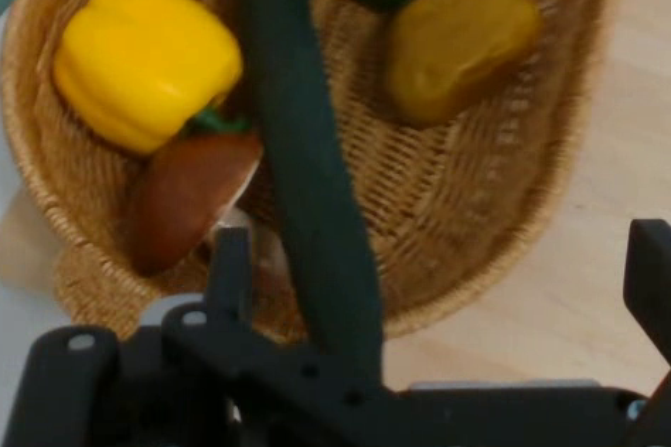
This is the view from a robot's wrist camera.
With image x growing to the right, if the target is the potato and the gripper is at the long dark cucumber, is the error (target x minus gripper x) negative or positive? Answer: Positive.
Suppose the picture is rotated 270 degrees clockwise. Is the brown mushroom then in the top or bottom half? Answer: Bottom.
After a horizontal mirror of the image, is the potato found to the right or left of the brown mushroom? Answer: Left.
Asked which side of the yellow pepper @ (140, 60) the long dark cucumber is on, which answer would be the truth, left or right? Answer: Right.
